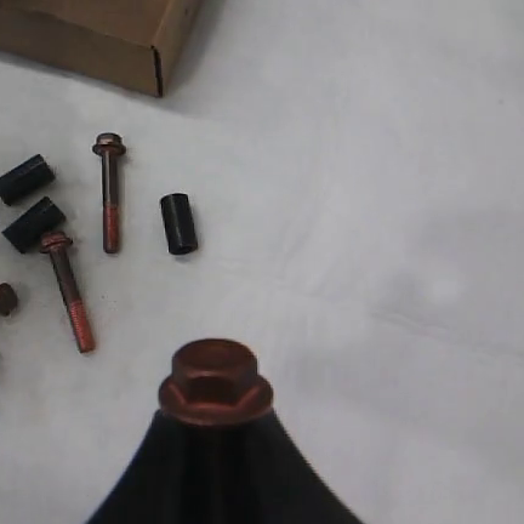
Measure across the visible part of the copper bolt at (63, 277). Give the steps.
True span ≈ 7.2 cm
Edge pixels: (53, 232), (80, 351)
Apparent span = √((80 - 53)² + (351 - 232)²) = 122 px
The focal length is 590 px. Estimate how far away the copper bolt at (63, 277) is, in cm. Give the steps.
Depth = focal length × true span / apparent span = 590 × 7.2 / 122 = 34.8 cm
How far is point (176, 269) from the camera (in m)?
0.36
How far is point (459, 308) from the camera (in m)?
0.35
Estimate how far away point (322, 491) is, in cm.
8.4
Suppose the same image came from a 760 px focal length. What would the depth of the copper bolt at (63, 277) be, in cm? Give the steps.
Depth = focal length × true span / apparent span = 760 × 7.2 / 122 = 44.9 cm
